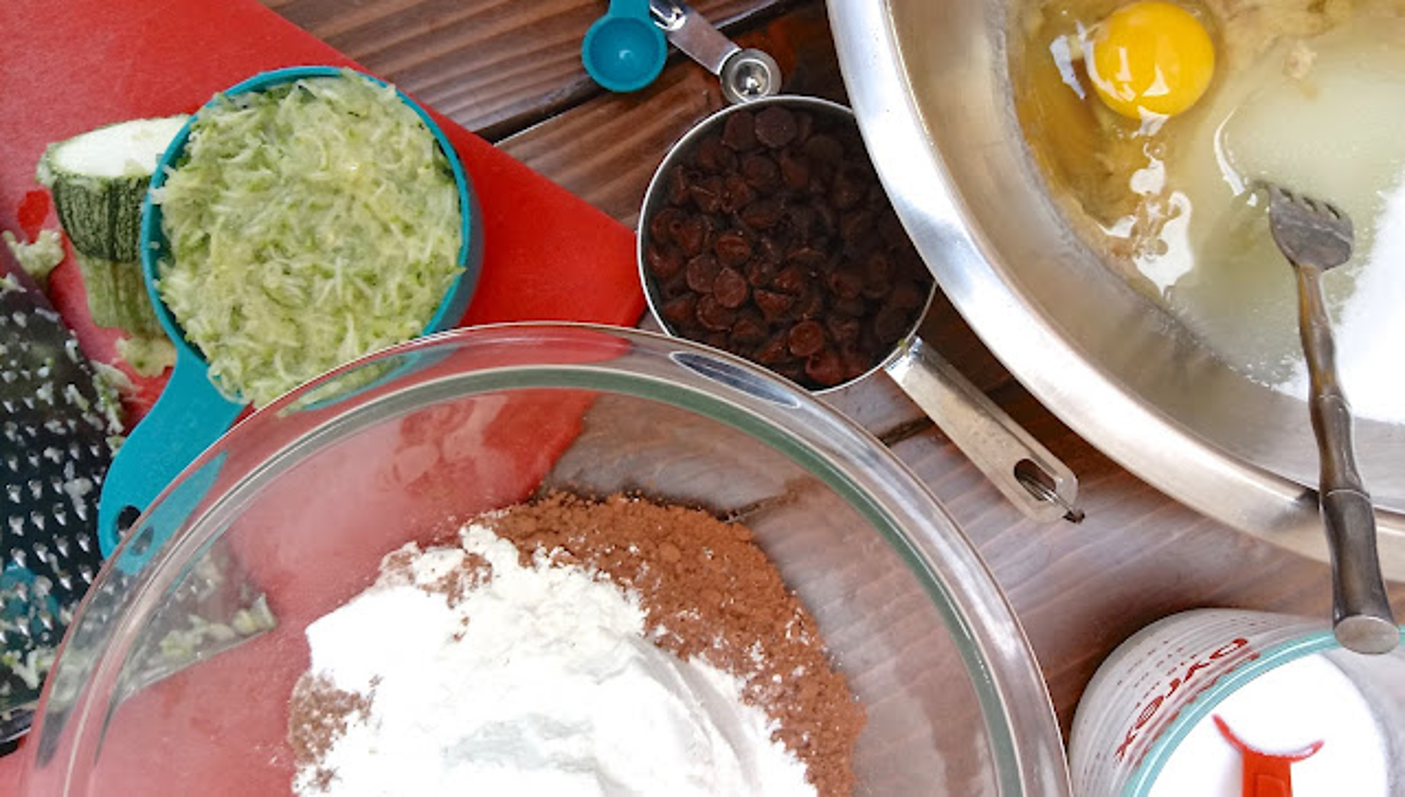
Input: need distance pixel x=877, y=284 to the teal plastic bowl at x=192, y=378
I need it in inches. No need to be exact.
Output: approx. 8 inches
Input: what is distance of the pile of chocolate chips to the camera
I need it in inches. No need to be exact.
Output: approx. 17 inches
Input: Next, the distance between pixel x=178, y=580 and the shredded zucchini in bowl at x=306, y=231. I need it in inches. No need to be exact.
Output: approx. 4 inches
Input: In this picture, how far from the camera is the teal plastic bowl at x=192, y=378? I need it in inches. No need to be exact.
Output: approx. 17 inches
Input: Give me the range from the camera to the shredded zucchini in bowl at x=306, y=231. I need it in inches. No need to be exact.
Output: approx. 17 inches
